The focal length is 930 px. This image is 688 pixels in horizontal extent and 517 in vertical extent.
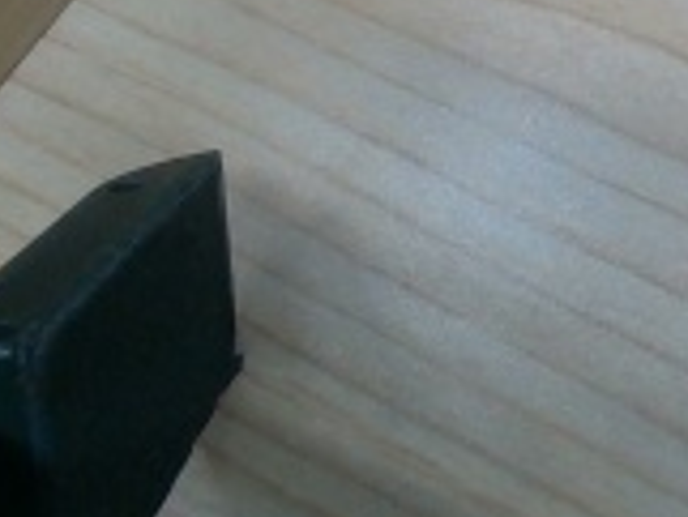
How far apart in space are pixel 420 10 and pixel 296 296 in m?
0.044

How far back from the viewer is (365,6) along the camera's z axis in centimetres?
13.1

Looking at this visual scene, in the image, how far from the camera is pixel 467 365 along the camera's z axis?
0.109 m

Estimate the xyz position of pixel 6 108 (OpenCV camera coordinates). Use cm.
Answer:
(-4.6, -2.1, 13.7)

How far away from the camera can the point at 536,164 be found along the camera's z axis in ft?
0.382

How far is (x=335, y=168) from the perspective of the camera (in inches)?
4.82

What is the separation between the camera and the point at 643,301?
4.22 inches

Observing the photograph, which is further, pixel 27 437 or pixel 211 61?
pixel 211 61

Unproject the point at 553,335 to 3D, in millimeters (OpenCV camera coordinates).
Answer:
(25, 9, 108)

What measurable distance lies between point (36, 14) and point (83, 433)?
0.086 meters

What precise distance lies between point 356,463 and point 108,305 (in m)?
0.042

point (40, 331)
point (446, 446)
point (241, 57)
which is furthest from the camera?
point (241, 57)

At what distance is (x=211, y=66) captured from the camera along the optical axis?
0.132 meters

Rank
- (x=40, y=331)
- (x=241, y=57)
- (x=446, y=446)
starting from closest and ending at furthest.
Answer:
1. (x=40, y=331)
2. (x=446, y=446)
3. (x=241, y=57)

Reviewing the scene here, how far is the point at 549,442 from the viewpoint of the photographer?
10.4cm

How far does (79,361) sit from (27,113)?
0.074 meters

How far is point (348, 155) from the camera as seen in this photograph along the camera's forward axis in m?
0.123

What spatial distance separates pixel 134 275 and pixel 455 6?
0.227 feet

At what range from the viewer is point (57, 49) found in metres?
0.139

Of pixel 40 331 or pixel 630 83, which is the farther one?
pixel 630 83

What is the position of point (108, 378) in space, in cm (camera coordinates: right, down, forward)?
(-1.7, 0.9, 7.6)
